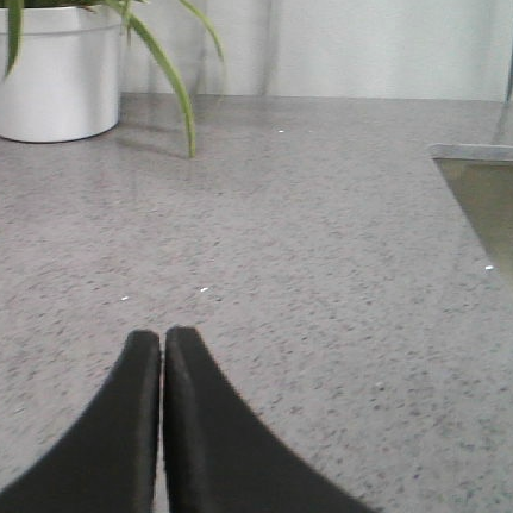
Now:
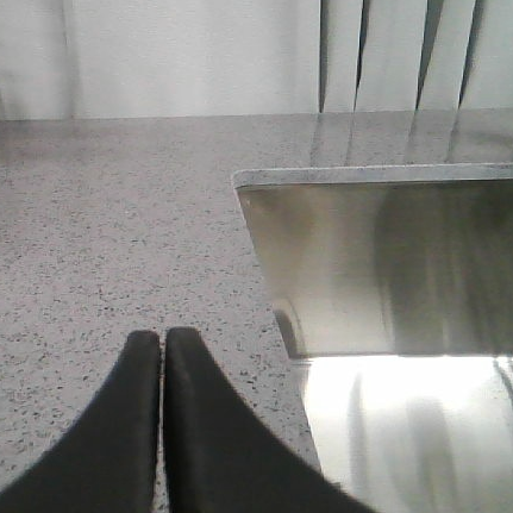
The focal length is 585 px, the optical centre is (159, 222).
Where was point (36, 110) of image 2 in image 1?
[233, 86]
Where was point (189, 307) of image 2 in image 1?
[407, 237]
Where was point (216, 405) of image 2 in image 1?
on the gripper
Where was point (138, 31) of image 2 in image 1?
[337, 18]
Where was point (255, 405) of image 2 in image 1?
[477, 301]
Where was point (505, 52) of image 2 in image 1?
out of view
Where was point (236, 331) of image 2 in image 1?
[452, 255]
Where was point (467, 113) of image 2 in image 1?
out of view
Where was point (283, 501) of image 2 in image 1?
on the gripper
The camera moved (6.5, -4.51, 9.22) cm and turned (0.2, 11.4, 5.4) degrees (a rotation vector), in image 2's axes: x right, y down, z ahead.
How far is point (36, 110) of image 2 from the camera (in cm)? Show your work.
In image 1: (233, 86)
Lens distortion: small
Without the rotation = (233, 86) rotated by (-0.2, -11.4, -5.4) degrees = (103, 88)
Parallax in x = 103 − 36 = 67 px
Pixels from centre = 103 − 159 = -56 px
Depth = (focal length × move right − pixels from centre × move ahead) ÷ parallax = (585 × 6.5 − (-56) × 9.22) ÷ 67 = (3802.5 − (-516.32)) ÷ 67 = 4318.82 ÷ 67 = 64.5 cm
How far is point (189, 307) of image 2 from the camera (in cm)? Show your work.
In image 1: (407, 237)
Lens distortion: small
Without the rotation = (407, 237) rotated by (-0.2, -11.4, -5.4) degrees = (279, 221)
Parallax in x = 279 − 189 = 90 px
Pixels from centre = 279 − 159 = 120 px
Depth = (focal length × move right − pixels from centre × move ahead) ÷ parallax = (585 × 6.5 − 120 × 9.22) ÷ 90 = (3802.5 − 1106.4) ÷ 90 = 2696.1 ÷ 90 = 30.0 cm
